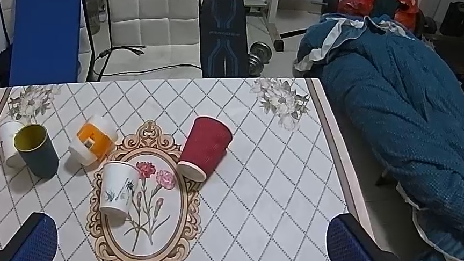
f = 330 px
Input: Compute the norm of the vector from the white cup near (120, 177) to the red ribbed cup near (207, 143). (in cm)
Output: 17.7 cm.
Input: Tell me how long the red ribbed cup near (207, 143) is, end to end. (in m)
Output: 0.127 m.
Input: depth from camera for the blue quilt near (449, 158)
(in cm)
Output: 102.5 cm.
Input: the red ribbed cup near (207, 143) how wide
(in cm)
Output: 7.6 cm.
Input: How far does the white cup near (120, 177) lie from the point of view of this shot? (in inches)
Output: 23.1 in.
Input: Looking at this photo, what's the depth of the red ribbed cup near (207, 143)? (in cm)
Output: 63.6 cm.
